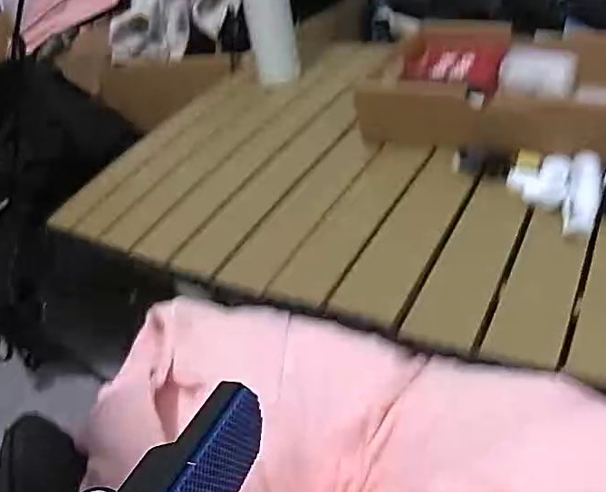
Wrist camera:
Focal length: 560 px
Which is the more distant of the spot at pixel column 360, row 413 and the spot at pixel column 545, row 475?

The spot at pixel column 360, row 413

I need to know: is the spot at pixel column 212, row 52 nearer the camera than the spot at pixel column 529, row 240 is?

No

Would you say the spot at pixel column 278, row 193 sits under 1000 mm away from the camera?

Yes

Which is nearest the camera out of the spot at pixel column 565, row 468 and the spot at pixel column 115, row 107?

The spot at pixel column 565, row 468

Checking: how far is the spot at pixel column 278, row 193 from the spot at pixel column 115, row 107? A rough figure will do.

723 mm

